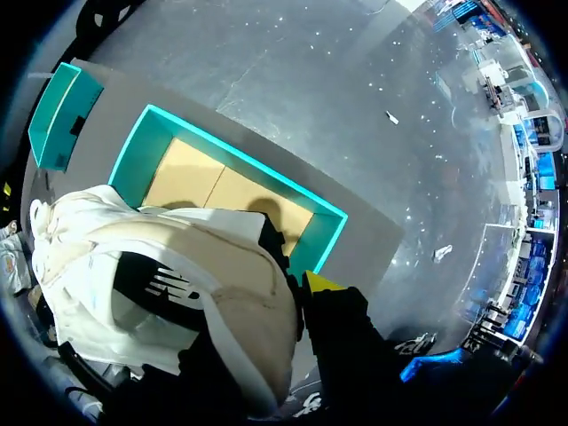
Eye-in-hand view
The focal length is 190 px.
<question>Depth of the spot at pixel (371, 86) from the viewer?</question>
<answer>51 in.</answer>
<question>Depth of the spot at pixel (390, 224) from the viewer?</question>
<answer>18 in.</answer>
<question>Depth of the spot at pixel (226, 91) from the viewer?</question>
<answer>43 in.</answer>
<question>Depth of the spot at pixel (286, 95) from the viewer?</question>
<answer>46 in.</answer>
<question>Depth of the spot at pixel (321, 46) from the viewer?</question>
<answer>48 in.</answer>
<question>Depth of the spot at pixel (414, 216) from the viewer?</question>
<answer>56 in.</answer>
